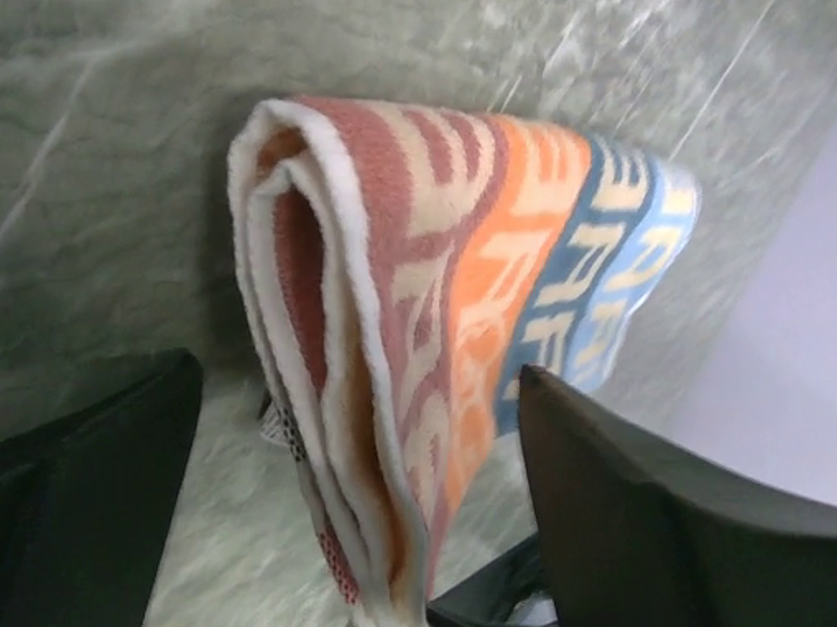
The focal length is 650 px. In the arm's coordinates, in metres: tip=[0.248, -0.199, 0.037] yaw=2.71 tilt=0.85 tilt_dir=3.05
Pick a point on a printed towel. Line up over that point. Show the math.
Printed towel: at (415, 344)
Going straight down, the gripper lands at: (353, 375)
Offset right in the image ≈ 0.007 m
Offset up in the image ≈ 0.011 m
Image right, in the arm's axes = (cos(yaw), sin(yaw)) = (cos(2.71), sin(2.71)) = (-0.908, 0.418)
Image up, in the arm's axes = (-sin(yaw), cos(yaw)) = (-0.418, -0.908)
Move = offset right × image right + offset up × image up = 0.007 × (-0.908, 0.418) + 0.011 × (-0.418, -0.908) = (-0.011, -0.007) m
Target = tip + move = (0.248, -0.199) + (-0.011, -0.007) = (0.237, -0.206) m
Length of the move = √((-0.011)² + (-0.007)²) = 0.013 m
Lined up to begin with (within 0.02 m)? 0.013 < 0.02, so yes
